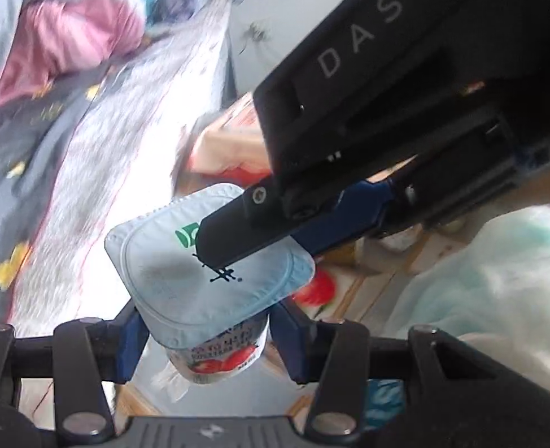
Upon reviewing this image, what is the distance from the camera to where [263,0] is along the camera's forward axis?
1.767 meters

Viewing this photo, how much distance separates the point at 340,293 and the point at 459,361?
0.260 m

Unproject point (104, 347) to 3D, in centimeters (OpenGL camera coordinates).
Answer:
(-4.3, -3.2, -9.9)

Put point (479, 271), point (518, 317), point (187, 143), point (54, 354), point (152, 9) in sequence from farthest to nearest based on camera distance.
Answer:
point (152, 9) > point (187, 143) > point (479, 271) > point (518, 317) > point (54, 354)

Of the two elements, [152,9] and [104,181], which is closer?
[104,181]

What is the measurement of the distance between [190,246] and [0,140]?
653 mm

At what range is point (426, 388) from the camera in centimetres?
7.4

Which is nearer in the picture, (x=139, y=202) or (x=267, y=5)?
(x=139, y=202)

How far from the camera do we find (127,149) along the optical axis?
47.4 cm

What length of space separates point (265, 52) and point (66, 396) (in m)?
2.047

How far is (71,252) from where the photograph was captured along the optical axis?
30.7 centimetres

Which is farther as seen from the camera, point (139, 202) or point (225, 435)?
point (139, 202)

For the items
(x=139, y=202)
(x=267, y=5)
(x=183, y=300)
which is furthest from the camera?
(x=267, y=5)

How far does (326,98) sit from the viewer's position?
0.078 metres

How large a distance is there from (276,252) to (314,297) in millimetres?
205

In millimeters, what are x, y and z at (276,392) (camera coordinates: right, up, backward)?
(4, -116, -277)

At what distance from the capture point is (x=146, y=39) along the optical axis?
1.025 metres

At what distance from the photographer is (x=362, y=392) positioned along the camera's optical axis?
7.5 cm

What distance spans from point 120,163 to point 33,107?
0.499 m

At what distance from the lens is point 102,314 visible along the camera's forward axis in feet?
0.867

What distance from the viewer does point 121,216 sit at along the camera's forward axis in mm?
349

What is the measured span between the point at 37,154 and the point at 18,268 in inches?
10.46

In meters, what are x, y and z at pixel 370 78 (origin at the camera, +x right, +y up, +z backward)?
(0.018, 0.026, -0.071)
